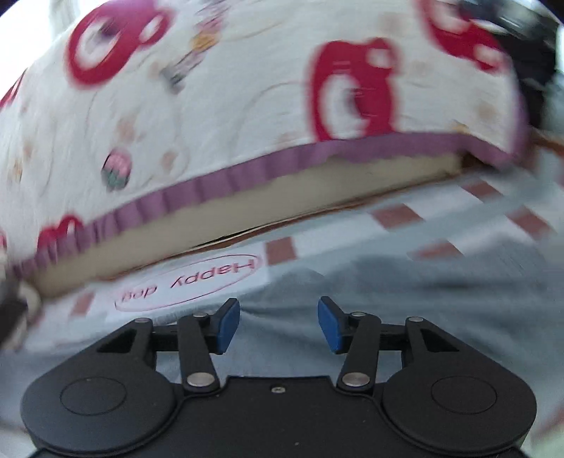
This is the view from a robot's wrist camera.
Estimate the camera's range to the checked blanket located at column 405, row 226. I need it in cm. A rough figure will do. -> ~36 centimetres.
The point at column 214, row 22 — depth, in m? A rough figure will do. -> ~0.30 metres.
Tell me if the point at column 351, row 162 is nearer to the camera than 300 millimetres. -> No.
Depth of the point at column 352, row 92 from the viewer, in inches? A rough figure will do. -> ~14 inches.
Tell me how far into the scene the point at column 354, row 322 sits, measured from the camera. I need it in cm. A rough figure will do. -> ~10 centimetres.
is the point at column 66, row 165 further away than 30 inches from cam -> No.
